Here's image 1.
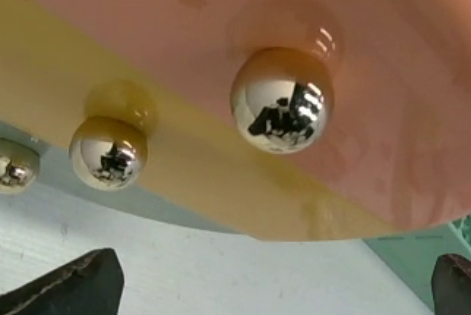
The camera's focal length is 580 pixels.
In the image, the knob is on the left.
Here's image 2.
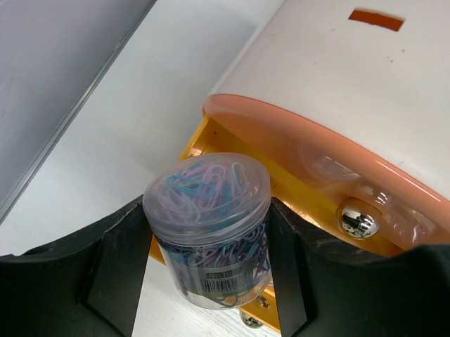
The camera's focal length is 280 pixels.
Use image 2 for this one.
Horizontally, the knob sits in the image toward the right.
